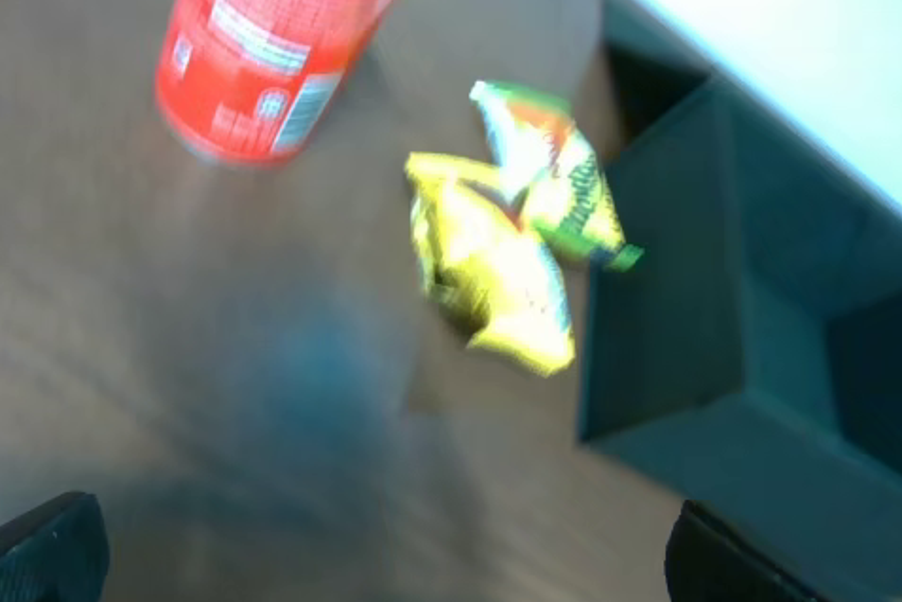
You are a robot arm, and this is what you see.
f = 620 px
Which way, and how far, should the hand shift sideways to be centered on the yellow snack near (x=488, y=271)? right by 1.7in
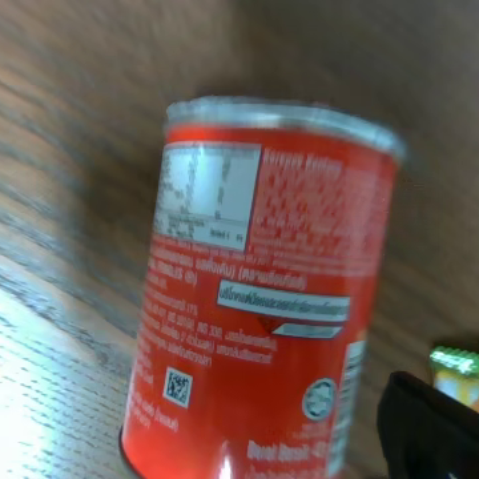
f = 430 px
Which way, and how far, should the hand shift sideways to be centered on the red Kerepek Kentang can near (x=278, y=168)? right by 0.9in
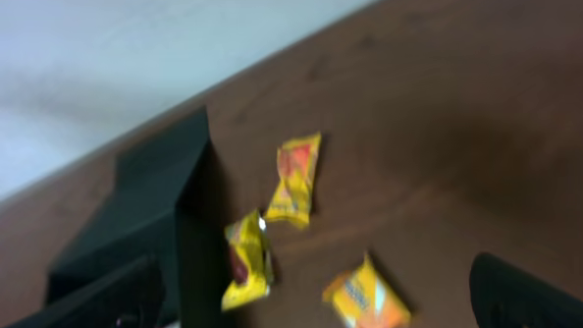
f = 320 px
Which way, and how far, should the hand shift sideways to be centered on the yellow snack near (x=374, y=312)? right by 2.2in
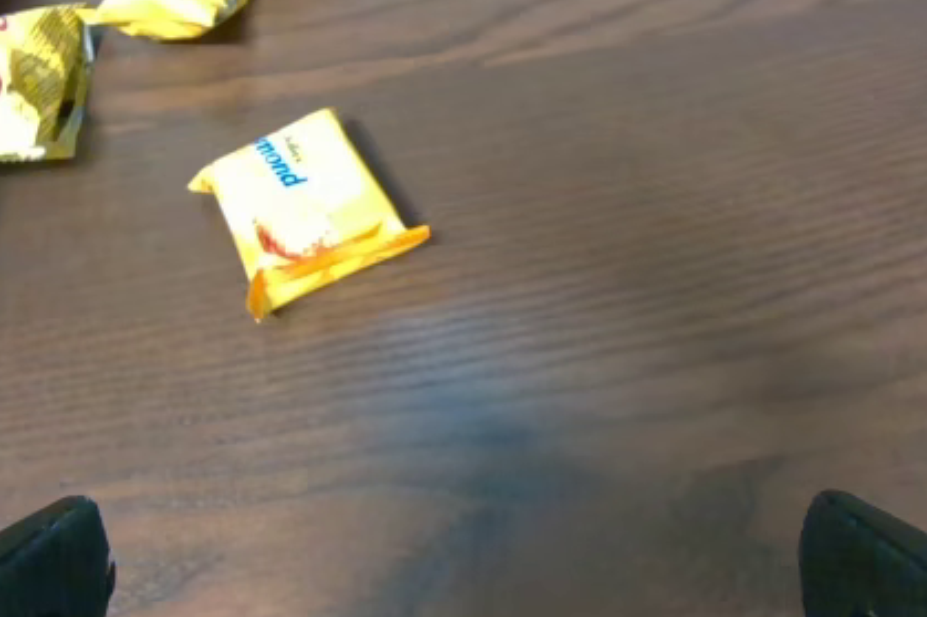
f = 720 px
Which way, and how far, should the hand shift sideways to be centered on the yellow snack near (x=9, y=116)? left by 6.3in
